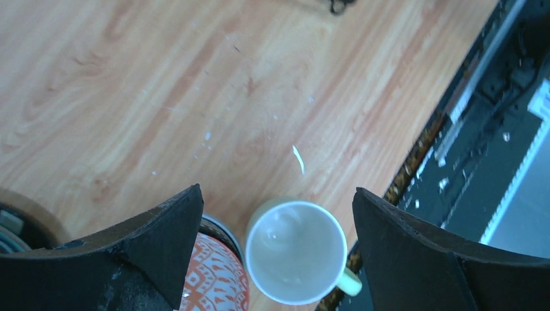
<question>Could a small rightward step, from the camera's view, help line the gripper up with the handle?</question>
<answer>Yes</answer>
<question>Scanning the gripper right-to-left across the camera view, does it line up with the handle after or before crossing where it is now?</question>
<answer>Before</answer>
